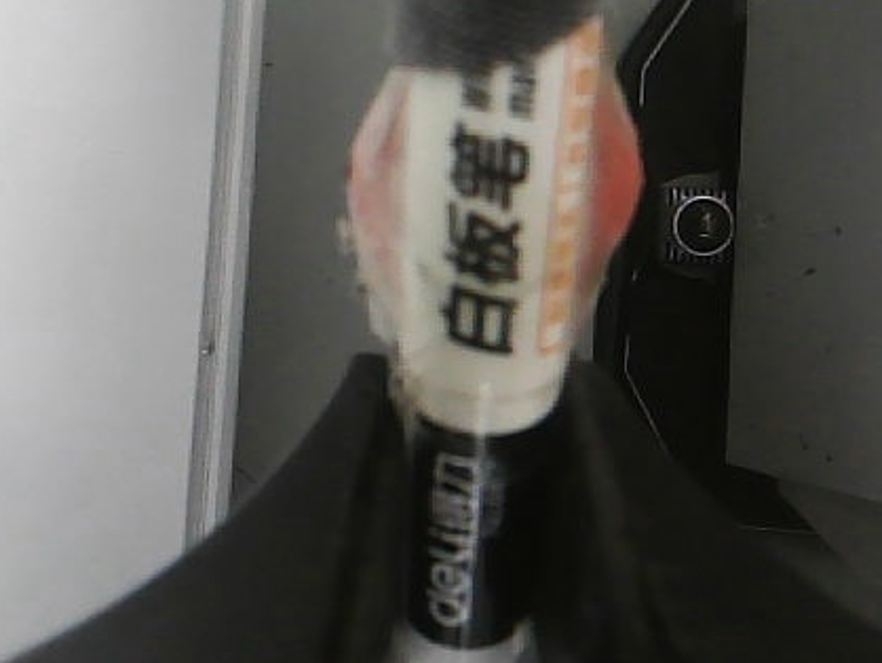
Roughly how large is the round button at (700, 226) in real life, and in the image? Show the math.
Physical span: about 4.9 cm
Edges: (672, 226), (733, 226)
Span in pixels = 733 - 672 = 61 px
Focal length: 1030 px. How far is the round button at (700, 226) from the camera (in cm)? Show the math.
Distance = focal length * physical span / span in pixels = 1030 * 4.9 / 61 = 82.7 cm
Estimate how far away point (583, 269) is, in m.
0.096
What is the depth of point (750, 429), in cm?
78.1
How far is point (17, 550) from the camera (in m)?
0.298
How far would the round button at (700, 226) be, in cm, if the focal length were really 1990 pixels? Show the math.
Distance = focal length * physical span / span in pixels = 1990 * 4.9 / 61 = 159.9 cm
